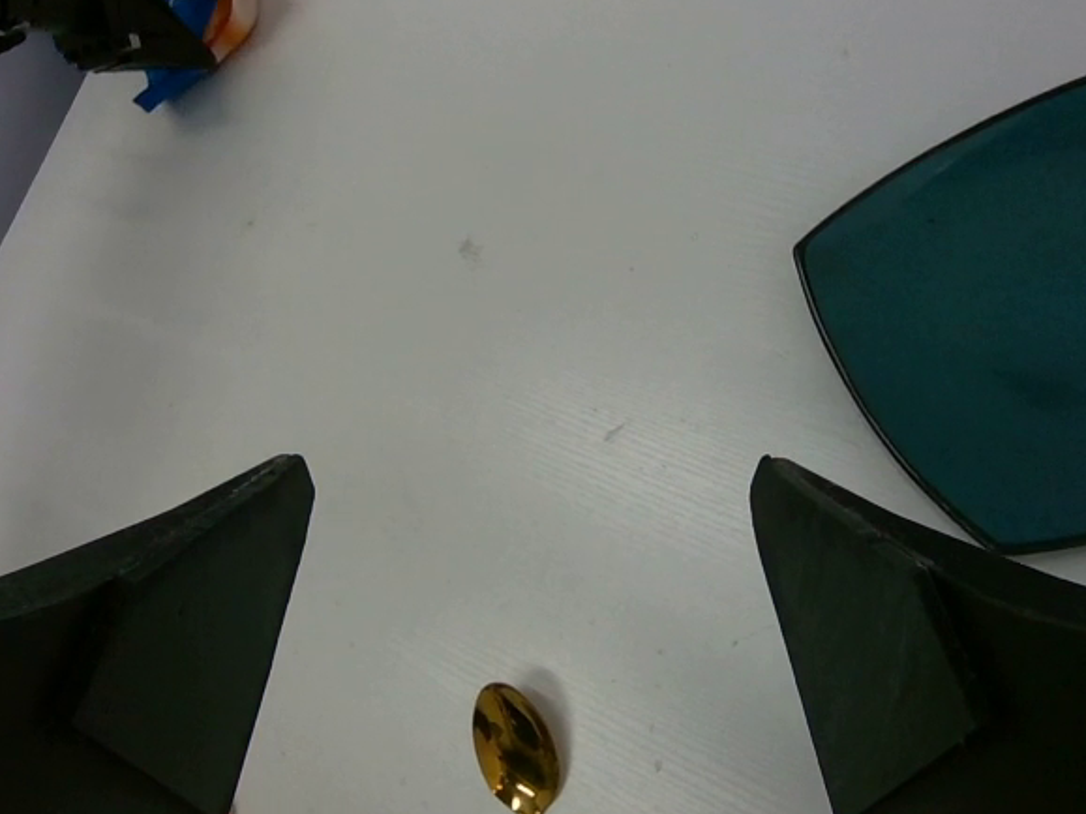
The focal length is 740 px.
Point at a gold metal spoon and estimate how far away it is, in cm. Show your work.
Pixel: (514, 745)
Edges: (481, 764), (551, 737)
Apparent span = √((551 - 481)² + (764 - 737)²) = 75 px
Actual span ≈ 3.7 cm
Depth = focal length × actual span / apparent span = 740 × 3.7 / 75 = 36.5 cm
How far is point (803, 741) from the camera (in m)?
0.323
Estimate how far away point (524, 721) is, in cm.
34.9
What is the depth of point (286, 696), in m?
0.428
